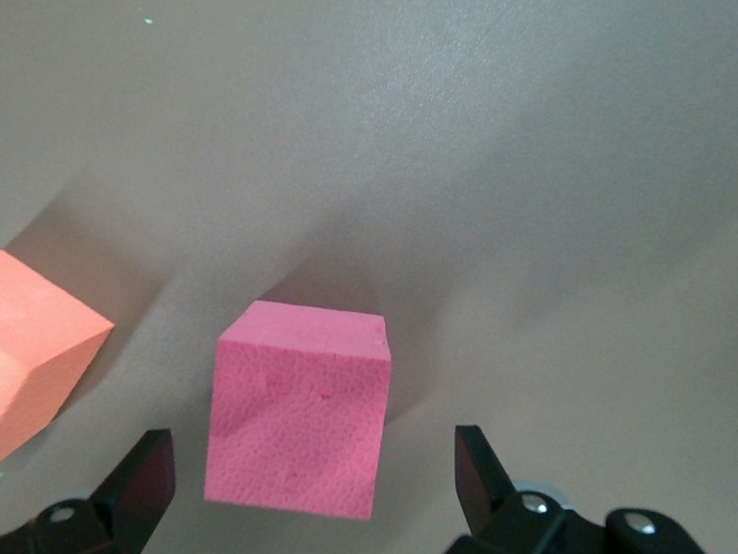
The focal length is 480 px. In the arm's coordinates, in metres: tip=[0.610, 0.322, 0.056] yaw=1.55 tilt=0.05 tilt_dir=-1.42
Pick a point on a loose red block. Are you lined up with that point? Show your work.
Loose red block: at (300, 410)
Where the gripper would land: (314, 435)
Gap right in the image ≈ -0.005 m
Gap up in the image ≈ 0.009 m
Image right, in the arm's axes = (cos(yaw), sin(yaw)) = (cos(1.55), sin(1.55)) = (0.021, 1.000)
Image up, in the arm's axes = (-sin(yaw), cos(yaw)) = (-1.000, 0.021)
Move = gap right × image right + gap up × image up = -0.005 × (0.021, 1.000) + 0.009 × (-1.000, 0.021) = (-0.009, -0.005) m
Target = tip + move = (0.610, 0.322) + (-0.009, -0.005) = (0.601, 0.317) m
Distance to move = √((-0.009)² + (-0.005)²) = 0.010 m
Lined up (within 0.02 m)? 0.010 < 0.02, so yes
